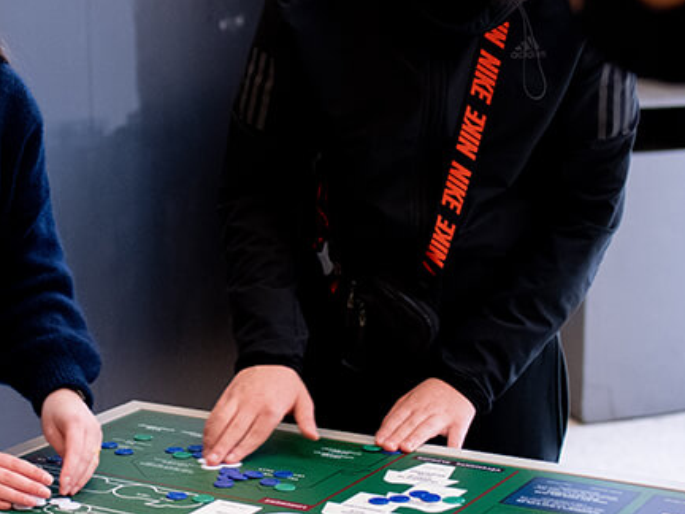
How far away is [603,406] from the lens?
198 inches

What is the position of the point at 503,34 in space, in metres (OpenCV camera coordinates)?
(0.23, -0.32, 2.00)

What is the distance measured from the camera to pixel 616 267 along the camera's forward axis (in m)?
4.93

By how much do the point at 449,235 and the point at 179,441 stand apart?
1.62ft

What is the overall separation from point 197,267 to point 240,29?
809 mm

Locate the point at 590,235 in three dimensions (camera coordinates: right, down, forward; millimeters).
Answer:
(357, -33, 2084)

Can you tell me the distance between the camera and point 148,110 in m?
4.01

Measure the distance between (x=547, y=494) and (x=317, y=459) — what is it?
0.30m

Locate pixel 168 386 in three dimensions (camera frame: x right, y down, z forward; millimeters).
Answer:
(-546, 406, 4236)

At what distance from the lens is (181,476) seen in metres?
1.72

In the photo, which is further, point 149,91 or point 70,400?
point 149,91

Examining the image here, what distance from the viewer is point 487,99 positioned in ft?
6.54

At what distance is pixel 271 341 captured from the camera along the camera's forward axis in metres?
1.98

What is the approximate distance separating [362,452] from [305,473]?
4.4 inches

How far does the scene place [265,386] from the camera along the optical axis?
1.88 m

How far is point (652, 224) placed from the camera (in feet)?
16.2

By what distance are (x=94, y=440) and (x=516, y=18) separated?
851 millimetres

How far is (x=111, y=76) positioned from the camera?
3820 millimetres

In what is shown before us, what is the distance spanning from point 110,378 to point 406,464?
2318mm
